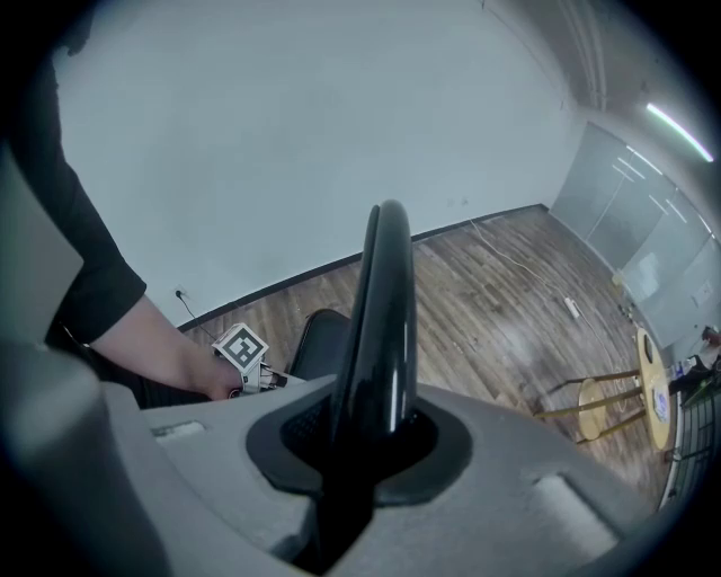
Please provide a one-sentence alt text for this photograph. A wide-angle view over a grey device with a glossy black upright part shows a person's arm at the left and a room with a wood-patterned floor.
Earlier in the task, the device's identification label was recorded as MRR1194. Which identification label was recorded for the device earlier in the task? MRR1194
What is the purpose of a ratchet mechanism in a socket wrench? It allows the handle to swing back freely while turning the fastener in only one direction.
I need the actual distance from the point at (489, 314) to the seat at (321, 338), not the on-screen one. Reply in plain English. The vector from the point at (489, 314) to the seat at (321, 338) has a length of 1249 millimeters.
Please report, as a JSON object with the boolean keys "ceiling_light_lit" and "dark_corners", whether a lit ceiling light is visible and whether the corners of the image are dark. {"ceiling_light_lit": true, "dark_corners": true}
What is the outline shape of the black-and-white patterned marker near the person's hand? Approximately square
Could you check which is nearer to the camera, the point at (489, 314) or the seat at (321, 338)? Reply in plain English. The nearer to the camera, of the point at (489, 314) and the seat at (321, 338), is the seat at (321, 338).
